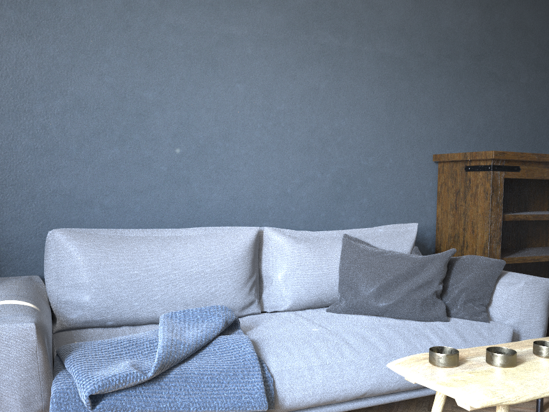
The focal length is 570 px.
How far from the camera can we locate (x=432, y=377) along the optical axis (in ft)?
4.20

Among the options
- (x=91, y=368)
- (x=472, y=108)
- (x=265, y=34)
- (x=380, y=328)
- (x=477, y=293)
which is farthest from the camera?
(x=472, y=108)

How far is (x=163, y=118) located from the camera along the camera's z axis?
8.47ft

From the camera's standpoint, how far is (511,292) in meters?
2.40

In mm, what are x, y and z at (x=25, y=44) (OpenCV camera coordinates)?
(-1009, -653, 2332)

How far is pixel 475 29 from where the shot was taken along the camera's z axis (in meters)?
3.35

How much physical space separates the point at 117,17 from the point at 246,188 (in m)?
0.95

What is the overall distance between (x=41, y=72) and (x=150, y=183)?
2.08 ft

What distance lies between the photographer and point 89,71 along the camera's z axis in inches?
96.0

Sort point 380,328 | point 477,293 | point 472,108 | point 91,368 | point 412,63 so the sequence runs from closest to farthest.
point 91,368 → point 380,328 → point 477,293 → point 412,63 → point 472,108

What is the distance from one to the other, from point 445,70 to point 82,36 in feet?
6.51

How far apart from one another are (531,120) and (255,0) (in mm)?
1961

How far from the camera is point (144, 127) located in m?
2.55

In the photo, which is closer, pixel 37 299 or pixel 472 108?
pixel 37 299

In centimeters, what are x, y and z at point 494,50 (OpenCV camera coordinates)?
(133, -94, 342)

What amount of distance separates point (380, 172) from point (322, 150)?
15.1 inches

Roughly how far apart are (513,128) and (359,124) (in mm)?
1145

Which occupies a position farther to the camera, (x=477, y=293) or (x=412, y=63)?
(x=412, y=63)

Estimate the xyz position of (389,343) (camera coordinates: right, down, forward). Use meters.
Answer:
(0.43, 0.52, 2.11)

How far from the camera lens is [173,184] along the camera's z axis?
2.61m

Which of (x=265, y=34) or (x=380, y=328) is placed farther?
(x=265, y=34)

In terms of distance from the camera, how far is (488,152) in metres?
2.85

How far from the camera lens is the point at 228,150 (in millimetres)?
2720
